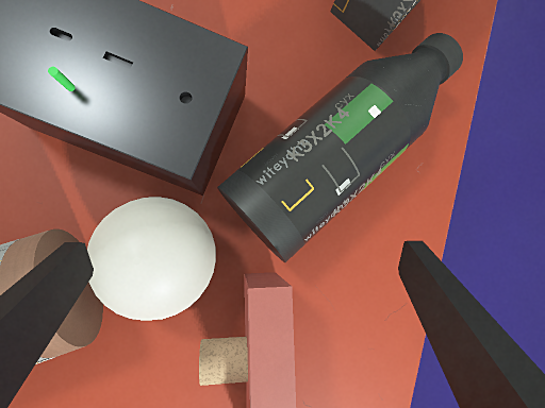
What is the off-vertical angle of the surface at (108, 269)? about 66 degrees
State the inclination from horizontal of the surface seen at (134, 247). about 10 degrees
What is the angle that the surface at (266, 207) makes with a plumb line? about 87 degrees
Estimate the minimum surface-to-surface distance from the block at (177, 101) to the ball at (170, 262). about 11 mm
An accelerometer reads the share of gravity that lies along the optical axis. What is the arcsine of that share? about 81 degrees
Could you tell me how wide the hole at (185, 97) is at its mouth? about 6 mm
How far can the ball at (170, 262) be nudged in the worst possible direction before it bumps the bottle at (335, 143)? about 19 mm
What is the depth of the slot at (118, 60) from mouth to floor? about 3 mm
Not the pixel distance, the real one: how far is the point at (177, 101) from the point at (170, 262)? about 80 mm
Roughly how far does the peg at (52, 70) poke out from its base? about 16 mm
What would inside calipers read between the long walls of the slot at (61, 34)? about 4 mm
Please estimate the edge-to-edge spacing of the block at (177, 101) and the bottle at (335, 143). about 10 mm
